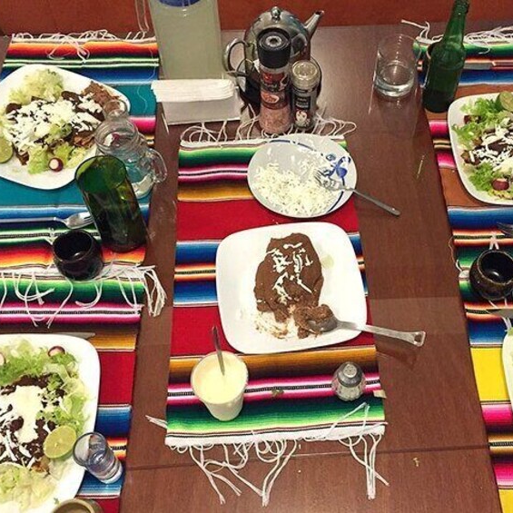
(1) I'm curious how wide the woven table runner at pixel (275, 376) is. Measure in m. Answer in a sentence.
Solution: The width of the woven table runner at pixel (275, 376) is 0.307 metres.
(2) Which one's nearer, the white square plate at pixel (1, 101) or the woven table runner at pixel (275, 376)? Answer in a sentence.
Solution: Checking the white square plate at pixel (1, 101) against the woven table runner at pixel (275, 376), the one with less depth is the woven table runner.
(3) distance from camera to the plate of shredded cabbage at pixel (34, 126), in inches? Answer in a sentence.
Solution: The camera sees the plate of shredded cabbage at pixel (34, 126) at a depth of 56.1 inches.
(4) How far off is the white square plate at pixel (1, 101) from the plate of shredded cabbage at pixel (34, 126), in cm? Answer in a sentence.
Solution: A string stretched from the plate of shredded cabbage at pixel (34, 126) to the white square plate at pixel (1, 101) would measure 10.9 centimetres.
